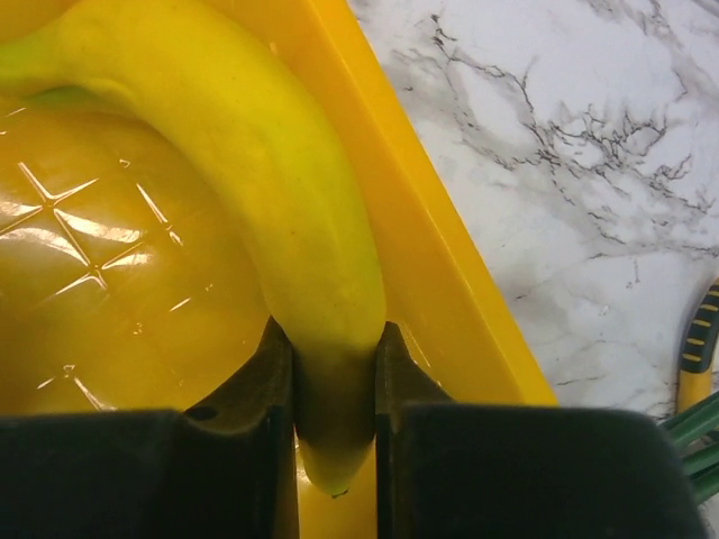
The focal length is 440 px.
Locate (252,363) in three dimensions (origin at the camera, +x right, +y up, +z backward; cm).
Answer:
(-2.6, -2.1, -10.4)

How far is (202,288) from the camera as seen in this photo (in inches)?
6.54

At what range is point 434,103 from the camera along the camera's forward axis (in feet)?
0.645

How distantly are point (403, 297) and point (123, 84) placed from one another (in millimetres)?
110

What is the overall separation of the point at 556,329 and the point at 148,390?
0.189 meters

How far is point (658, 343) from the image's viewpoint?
0.247 meters

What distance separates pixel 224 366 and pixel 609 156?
216 mm

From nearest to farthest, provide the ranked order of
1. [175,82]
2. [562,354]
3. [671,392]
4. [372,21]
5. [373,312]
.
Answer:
[175,82], [373,312], [372,21], [562,354], [671,392]

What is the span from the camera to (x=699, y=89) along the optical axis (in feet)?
0.815

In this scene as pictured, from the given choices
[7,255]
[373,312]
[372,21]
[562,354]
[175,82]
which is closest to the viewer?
[175,82]

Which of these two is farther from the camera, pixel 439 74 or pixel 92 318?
pixel 439 74

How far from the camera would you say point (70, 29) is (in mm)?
102

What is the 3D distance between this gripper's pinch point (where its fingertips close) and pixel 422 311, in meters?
0.031

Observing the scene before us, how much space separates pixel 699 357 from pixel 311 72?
0.255 metres

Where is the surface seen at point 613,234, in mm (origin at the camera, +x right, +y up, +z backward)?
(134, 20, -233)

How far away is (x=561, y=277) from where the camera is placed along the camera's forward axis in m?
0.223

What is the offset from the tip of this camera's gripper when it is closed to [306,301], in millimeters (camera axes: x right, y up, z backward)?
(-8, 12, 39)

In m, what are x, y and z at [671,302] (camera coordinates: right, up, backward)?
(0.176, -0.018, -0.249)

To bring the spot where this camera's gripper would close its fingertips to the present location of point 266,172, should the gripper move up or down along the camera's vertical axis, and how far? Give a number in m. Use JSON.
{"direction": "up", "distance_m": 0.042}

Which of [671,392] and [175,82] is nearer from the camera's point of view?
[175,82]

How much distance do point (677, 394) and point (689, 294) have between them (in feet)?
0.191

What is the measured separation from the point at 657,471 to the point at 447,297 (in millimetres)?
113

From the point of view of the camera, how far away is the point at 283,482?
94 mm

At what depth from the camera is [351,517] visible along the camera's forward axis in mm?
188

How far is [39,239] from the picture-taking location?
14.9cm

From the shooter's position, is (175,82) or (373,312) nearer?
(175,82)

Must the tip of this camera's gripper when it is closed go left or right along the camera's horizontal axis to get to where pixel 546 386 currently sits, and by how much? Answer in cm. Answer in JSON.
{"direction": "right", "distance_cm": 6.7}
